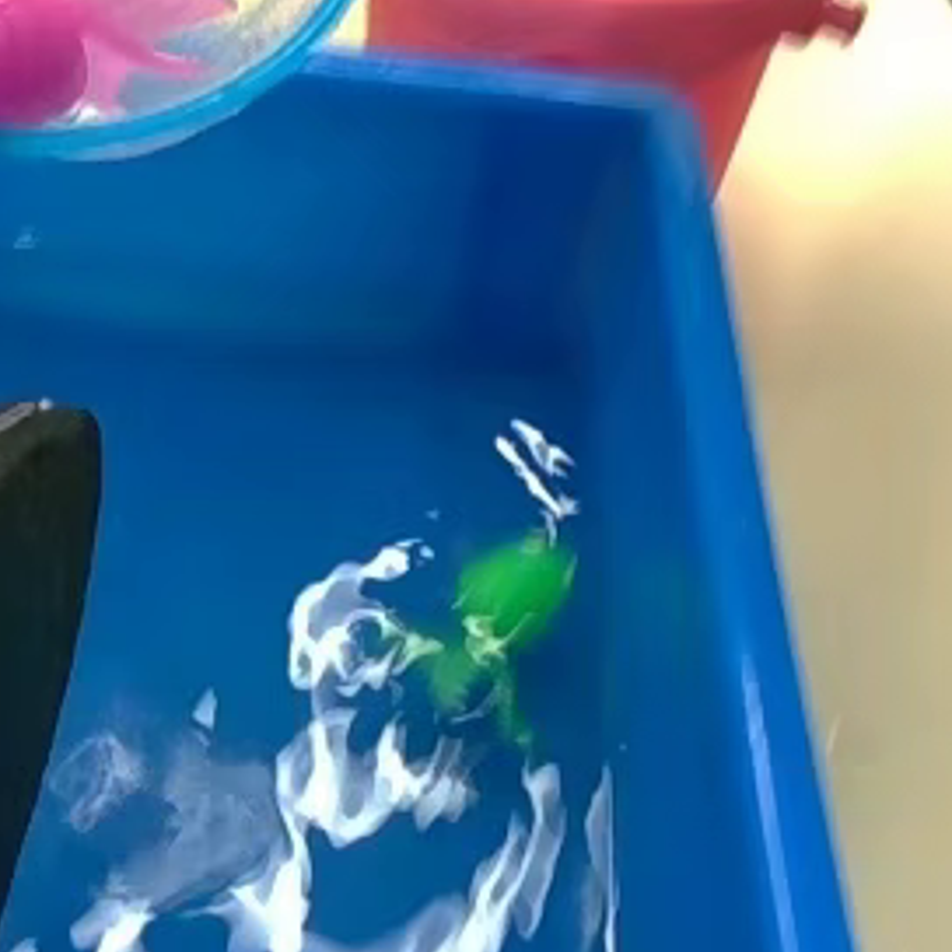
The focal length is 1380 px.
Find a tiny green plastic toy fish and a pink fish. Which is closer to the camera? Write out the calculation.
Tiny green plastic toy fish: pixel (512, 586), depth ≈ 22.9 cm
Pink fish: pixel (15, 43), depth ≈ 18.4 cm
Depths: 18.4 < 22.9
Closer to the camera: pink fish
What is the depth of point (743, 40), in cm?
26.8
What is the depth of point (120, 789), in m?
0.201
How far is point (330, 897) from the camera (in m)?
0.194
